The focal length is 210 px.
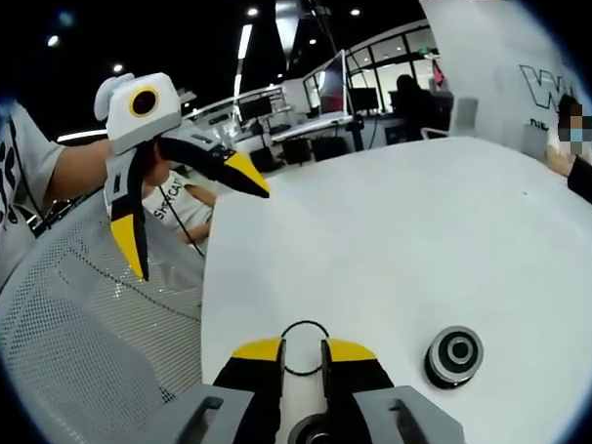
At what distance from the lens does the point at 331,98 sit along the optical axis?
25.57 inches

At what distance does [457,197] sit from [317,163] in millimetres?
415

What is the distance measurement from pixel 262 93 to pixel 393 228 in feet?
16.03

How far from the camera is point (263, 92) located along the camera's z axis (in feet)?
13.19

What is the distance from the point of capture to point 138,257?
0.11 metres

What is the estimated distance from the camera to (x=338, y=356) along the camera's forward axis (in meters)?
0.08

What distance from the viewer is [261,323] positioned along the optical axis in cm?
16.9

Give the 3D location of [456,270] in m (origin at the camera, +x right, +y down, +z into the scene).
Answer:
(0.159, 0.045, 0.156)

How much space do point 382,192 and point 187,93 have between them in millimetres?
4225

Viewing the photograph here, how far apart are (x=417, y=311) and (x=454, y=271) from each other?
0.07 m

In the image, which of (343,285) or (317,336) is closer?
(317,336)

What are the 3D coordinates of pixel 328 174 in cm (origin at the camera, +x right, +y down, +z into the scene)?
(7.9, -11.7, 49.1)

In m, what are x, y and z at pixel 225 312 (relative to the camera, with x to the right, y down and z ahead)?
(-0.074, 0.092, 0.189)

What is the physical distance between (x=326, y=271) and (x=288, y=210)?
173 millimetres

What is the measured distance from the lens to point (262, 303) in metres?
0.19

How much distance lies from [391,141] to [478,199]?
179.0 centimetres

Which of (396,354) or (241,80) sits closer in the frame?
(396,354)

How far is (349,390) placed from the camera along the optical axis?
56 millimetres

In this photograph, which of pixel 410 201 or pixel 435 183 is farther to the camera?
pixel 435 183

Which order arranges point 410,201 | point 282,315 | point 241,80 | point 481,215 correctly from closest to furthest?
point 282,315, point 481,215, point 410,201, point 241,80

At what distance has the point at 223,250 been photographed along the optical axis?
29.9 cm

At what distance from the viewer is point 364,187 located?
1.223 ft

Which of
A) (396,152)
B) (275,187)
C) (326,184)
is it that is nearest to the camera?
(326,184)
